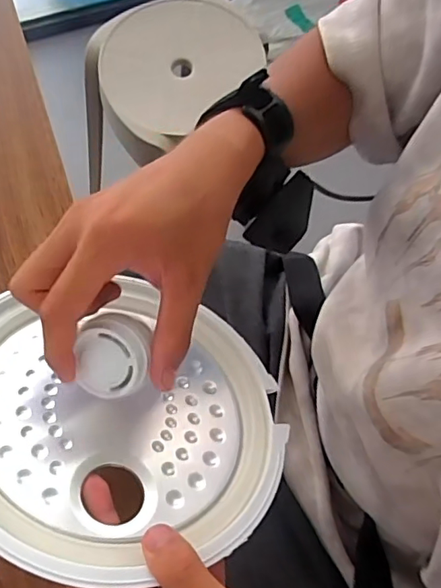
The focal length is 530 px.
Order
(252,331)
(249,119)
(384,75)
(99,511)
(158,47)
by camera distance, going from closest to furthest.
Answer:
(99,511) → (249,119) → (384,75) → (252,331) → (158,47)

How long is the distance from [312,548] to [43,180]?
0.409m

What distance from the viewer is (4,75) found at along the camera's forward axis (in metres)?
0.462

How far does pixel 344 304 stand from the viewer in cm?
44.0

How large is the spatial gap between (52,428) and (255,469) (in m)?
0.117

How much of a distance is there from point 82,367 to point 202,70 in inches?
26.81

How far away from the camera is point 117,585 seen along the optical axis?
0.224m

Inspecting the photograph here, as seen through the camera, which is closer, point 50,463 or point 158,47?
point 50,463

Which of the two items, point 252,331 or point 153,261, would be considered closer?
point 153,261

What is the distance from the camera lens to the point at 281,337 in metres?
0.506

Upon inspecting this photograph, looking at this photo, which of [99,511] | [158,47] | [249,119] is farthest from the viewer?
[158,47]

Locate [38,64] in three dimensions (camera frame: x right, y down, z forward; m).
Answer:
(-0.469, -0.574, 1.340)

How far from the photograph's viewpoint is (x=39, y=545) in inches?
8.92

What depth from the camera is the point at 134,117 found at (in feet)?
2.584

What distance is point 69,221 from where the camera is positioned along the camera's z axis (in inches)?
10.04

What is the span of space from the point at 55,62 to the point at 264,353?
45.77 inches

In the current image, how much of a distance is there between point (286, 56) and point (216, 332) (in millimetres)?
195

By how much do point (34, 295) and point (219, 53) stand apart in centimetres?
69.4

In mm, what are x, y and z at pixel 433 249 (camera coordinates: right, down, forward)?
(116, -23, 320)

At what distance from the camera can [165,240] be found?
258 millimetres

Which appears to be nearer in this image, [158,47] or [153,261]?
[153,261]

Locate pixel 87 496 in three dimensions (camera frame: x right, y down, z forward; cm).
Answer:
(-7.0, 10.7, 26.0)

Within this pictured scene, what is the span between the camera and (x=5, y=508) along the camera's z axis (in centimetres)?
23.6
